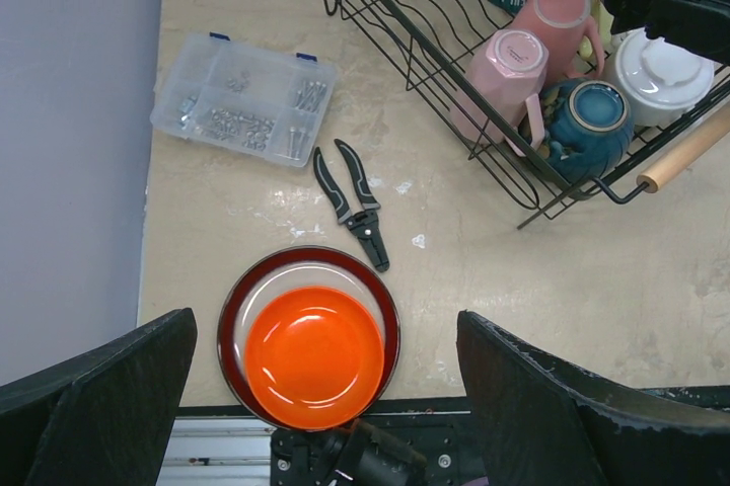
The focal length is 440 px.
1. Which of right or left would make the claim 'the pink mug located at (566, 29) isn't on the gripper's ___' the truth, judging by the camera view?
Left
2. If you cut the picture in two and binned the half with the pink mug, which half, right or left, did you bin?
Right
